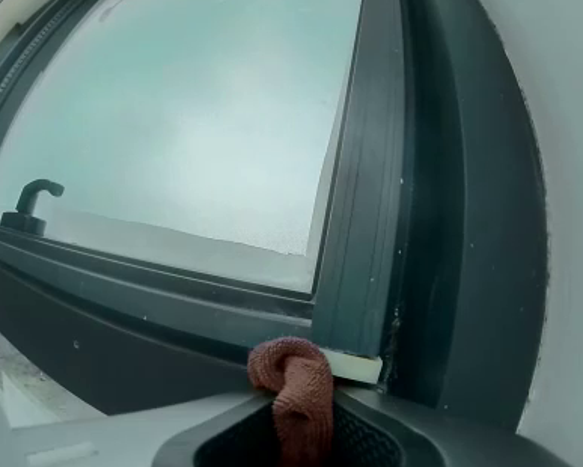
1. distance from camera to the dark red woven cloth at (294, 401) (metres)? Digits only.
0.071
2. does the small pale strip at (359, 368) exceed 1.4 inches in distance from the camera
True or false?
true
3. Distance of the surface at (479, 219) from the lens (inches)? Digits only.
2.5
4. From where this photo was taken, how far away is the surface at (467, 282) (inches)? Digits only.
2.3
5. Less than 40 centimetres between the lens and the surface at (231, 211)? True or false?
true
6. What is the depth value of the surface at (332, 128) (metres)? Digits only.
0.213
